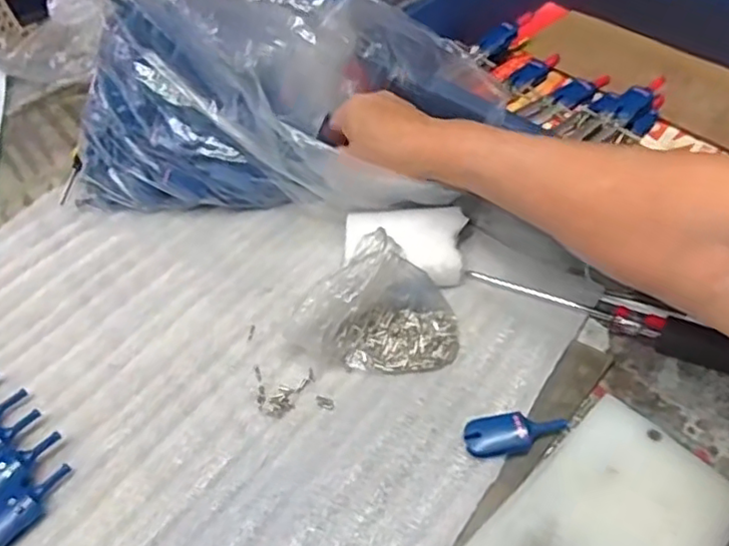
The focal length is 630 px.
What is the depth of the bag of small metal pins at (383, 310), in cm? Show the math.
Opposite edges: (347, 259), (451, 363)
True size ≈ 9.2 cm
Size in pixels = √((451 - 347)² + (363 - 259)²) = 147 px
Depth = focal length × true size / size in pixels = 630 × 9.2 / 147 = 39.4 cm
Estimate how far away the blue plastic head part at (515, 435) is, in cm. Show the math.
Opposite edges: (462, 439), (568, 426)
True size ≈ 6.1 cm
Size in pixels = √((568 - 462)² + (439 - 426)²) = 107 px
Depth = focal length × true size / size in pixels = 630 × 6.1 / 107 = 35.9 cm
